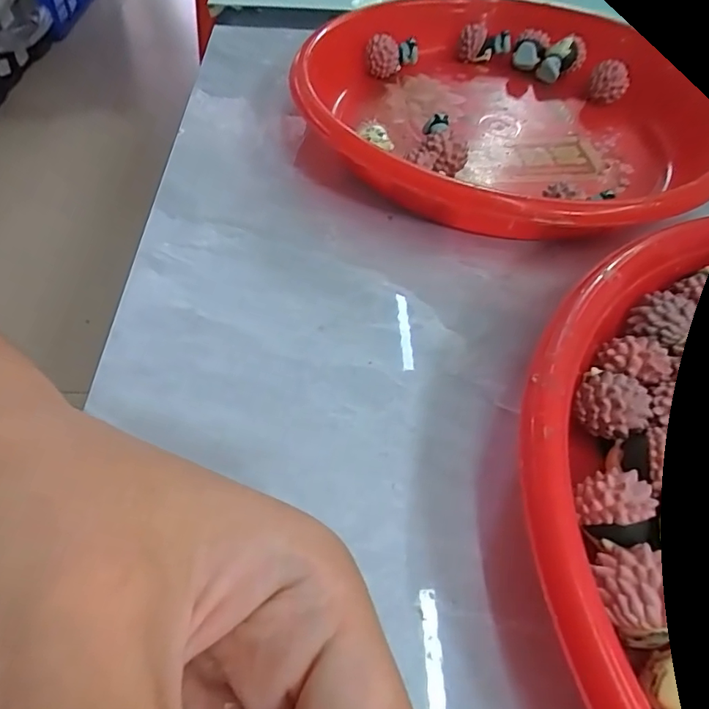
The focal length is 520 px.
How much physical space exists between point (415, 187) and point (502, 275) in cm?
4.7

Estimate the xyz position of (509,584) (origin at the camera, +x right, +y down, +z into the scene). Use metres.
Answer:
(0.039, 0.058, 0.130)

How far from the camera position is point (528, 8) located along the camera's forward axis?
295 millimetres

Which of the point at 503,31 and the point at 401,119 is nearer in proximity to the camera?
the point at 401,119

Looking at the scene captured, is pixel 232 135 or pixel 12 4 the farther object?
pixel 12 4

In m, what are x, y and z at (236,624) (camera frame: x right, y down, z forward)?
(-0.019, 0.044, 0.085)

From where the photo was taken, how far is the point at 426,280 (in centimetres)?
19.6

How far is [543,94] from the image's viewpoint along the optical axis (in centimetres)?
28.4

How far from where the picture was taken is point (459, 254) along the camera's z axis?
207mm

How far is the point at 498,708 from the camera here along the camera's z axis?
11.5cm

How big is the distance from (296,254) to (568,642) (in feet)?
0.501

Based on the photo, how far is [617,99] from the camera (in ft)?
0.899

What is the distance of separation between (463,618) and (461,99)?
0.255 m

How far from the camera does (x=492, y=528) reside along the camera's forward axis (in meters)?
0.138

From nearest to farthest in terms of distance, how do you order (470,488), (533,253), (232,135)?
(470,488)
(533,253)
(232,135)

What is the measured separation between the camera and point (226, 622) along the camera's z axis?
8.5 centimetres

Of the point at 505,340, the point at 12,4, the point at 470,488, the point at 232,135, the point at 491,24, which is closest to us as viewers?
the point at 470,488

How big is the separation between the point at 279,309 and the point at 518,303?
3.42 inches

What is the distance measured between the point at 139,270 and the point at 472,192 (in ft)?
0.407

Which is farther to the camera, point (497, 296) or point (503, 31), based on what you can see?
point (503, 31)

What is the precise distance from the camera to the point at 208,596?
8.3 cm

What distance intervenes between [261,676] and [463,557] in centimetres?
6.7

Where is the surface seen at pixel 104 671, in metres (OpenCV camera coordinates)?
(-0.031, 0.040, 0.065)
